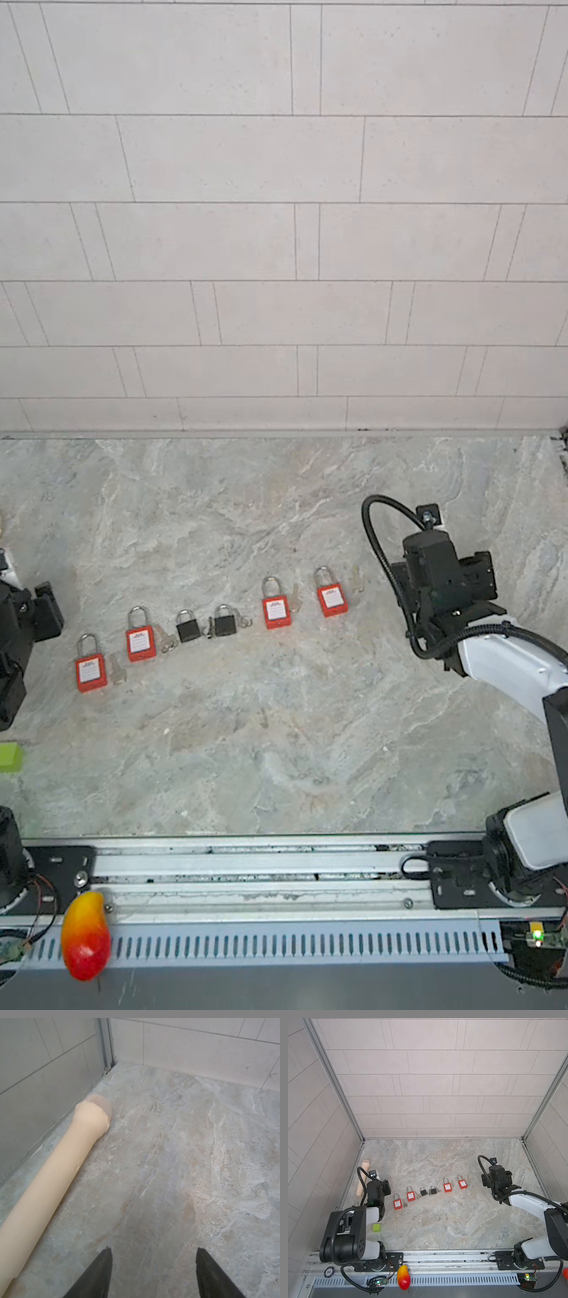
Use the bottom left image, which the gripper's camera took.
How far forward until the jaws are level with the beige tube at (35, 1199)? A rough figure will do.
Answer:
The forward distance from the fingertips along the gripper's pointing direction to the beige tube at (35, 1199) is 0.06 m.
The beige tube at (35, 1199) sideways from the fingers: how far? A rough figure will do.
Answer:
Measured left/right from the fingertips, the beige tube at (35, 1199) sits 0.11 m left.
